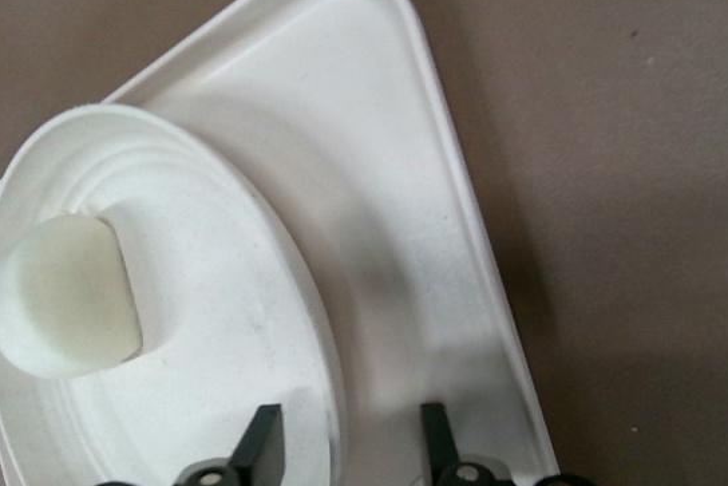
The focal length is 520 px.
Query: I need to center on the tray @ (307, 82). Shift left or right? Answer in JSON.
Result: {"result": "left"}
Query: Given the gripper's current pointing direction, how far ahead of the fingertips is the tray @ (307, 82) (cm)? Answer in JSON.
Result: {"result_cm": 1.6}
